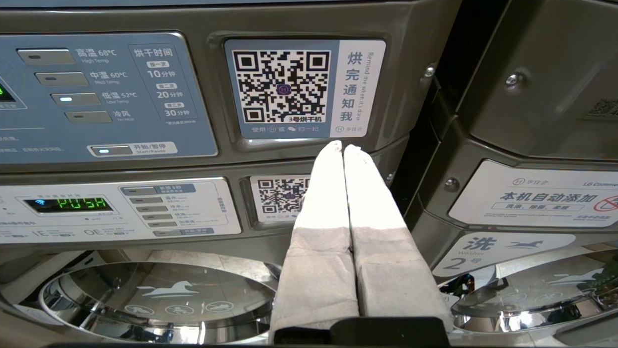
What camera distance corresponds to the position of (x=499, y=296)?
0.660m

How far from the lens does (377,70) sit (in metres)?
0.236

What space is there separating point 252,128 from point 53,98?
133mm

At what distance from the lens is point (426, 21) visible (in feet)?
0.727

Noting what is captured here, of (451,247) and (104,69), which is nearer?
(104,69)

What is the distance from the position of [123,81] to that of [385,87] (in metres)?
0.182

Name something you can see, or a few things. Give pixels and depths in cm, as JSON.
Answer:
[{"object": "QR label", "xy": [285, 86], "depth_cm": 23.3}]

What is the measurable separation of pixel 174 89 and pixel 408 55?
0.166m

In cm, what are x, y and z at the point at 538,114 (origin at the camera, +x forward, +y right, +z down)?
(26.7, 19.2, -4.9)

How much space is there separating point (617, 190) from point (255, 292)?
0.563 m

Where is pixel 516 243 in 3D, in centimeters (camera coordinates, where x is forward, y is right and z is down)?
(43.0, 28.1, 9.4)

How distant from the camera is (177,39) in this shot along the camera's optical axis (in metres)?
0.195

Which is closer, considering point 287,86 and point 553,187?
point 287,86

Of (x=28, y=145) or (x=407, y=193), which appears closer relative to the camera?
(x=28, y=145)

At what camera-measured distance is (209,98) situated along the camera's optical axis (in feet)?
0.748

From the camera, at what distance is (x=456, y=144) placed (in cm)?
32.6

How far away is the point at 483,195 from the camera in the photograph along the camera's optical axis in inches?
13.82

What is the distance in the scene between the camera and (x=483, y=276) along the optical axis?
21.29 inches
